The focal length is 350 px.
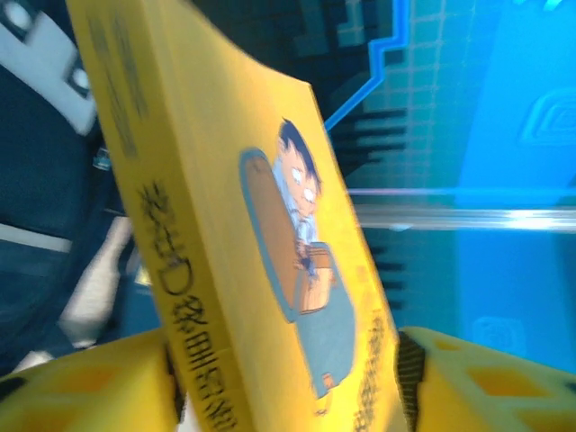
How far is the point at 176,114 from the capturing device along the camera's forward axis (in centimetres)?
6.7

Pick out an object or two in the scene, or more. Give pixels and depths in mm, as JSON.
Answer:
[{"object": "book", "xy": [270, 225], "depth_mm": 104}]

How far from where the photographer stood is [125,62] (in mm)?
63

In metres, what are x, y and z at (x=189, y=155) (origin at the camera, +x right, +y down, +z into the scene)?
(-0.019, -0.012, 0.069)

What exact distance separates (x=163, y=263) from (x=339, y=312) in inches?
3.65

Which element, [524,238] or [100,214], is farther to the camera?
[524,238]

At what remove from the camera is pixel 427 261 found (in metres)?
0.777

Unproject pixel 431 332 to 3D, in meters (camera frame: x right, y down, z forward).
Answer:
(0.035, 0.028, 0.084)

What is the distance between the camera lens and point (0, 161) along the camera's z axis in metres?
0.209

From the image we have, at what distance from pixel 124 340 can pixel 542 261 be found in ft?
2.770

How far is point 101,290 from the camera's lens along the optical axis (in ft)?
1.167

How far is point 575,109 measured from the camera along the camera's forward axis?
519 millimetres

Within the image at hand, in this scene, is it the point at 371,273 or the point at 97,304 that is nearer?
the point at 371,273

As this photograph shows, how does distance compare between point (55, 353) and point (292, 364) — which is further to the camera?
point (55, 353)

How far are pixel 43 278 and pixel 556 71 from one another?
2.065 ft

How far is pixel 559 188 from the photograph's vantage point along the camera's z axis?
67.9 centimetres

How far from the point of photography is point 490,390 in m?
0.067

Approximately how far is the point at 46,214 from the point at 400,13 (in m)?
0.447
